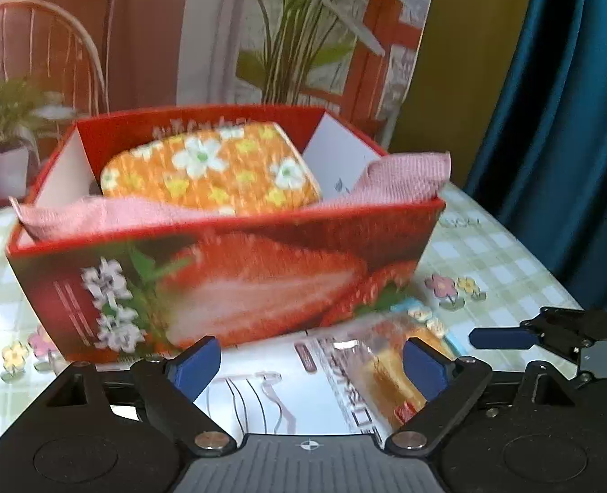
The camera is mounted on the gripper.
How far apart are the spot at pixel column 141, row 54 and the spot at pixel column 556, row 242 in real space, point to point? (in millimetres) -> The estimated distance from the spot at pixel column 556, row 242 to the spot at pixel column 141, row 54 is 732 millimeters.
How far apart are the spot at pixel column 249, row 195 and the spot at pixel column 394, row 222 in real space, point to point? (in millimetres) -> The estimated distance from the spot at pixel column 394, row 222 to the spot at pixel column 249, row 195 is 132 millimeters.
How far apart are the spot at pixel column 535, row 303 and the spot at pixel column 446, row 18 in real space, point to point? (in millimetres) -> The estimated distance from the spot at pixel column 446, row 18 to the spot at pixel column 535, row 303 is 494 millimeters.
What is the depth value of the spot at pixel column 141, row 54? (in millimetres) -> The spot at pixel column 141, row 54 appears at a camera distance of 371 millimeters.
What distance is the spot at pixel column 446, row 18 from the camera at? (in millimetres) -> From the lens, the spot at pixel column 446, row 18 is about 456 millimeters away.
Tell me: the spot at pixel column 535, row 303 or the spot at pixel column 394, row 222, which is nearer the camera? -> Of the two, the spot at pixel column 535, row 303 and the spot at pixel column 394, row 222, the one nearest the camera is the spot at pixel column 394, row 222.
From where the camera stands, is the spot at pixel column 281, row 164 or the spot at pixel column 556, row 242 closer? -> Between the spot at pixel column 556, row 242 and the spot at pixel column 281, row 164, the nearer to the camera turns out to be the spot at pixel column 281, row 164.
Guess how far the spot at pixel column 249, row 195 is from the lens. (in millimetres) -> In this image, the depth of the spot at pixel column 249, row 195 is roughly 293 millimeters.
